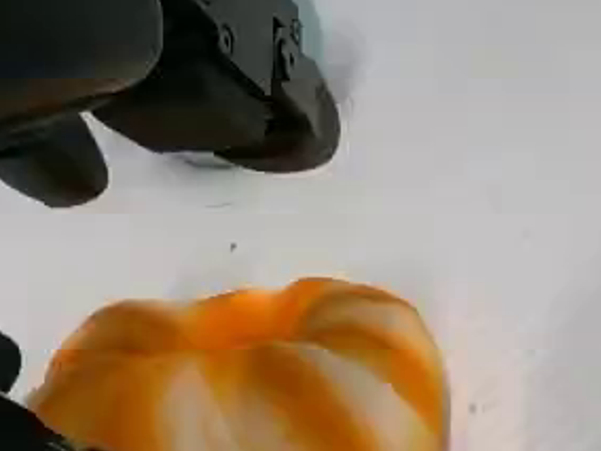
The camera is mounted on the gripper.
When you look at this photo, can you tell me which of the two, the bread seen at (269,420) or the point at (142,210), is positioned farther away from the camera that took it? point at (142,210)
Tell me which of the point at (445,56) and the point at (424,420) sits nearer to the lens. point at (424,420)
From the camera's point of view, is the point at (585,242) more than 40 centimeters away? nope
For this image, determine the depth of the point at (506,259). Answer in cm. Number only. 24.6
